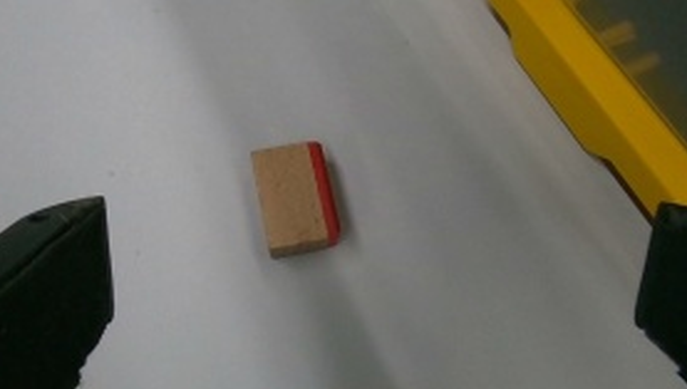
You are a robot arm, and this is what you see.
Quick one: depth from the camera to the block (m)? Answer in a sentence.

From where the picture was taken, the block is about 0.178 meters away.

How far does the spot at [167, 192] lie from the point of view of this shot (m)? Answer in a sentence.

From the viewpoint of this photo, the spot at [167, 192] is 0.193 meters away.

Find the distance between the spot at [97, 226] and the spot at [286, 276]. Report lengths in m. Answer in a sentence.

The spot at [286, 276] lies at a distance from the spot at [97, 226] of about 0.108 meters.

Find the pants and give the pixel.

I can't tell, because I don't see any pants.

